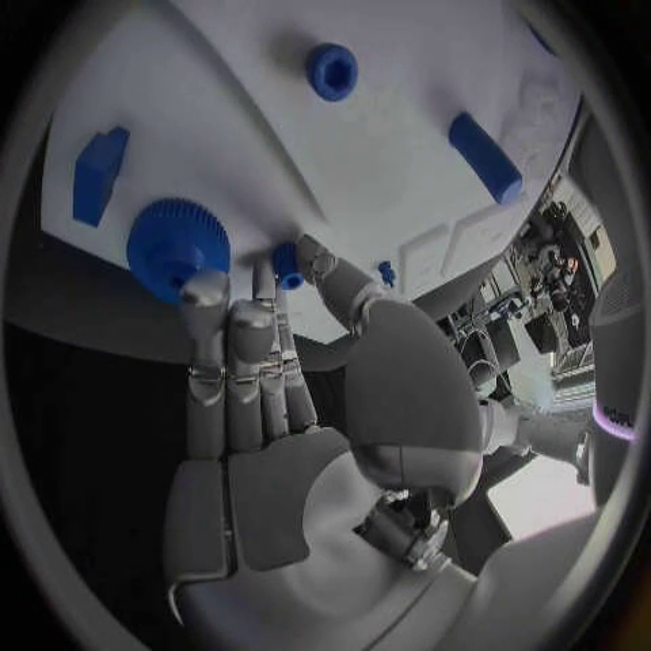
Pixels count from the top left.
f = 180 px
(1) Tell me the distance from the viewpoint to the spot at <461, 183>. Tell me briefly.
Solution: From the viewpoint of this photo, the spot at <461, 183> is 0.098 m away.
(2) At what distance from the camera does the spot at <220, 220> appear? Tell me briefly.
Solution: From where the picture was taken, the spot at <220, 220> is about 0.084 m away.
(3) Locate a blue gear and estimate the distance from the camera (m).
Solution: <176, 244>, 0.066 m
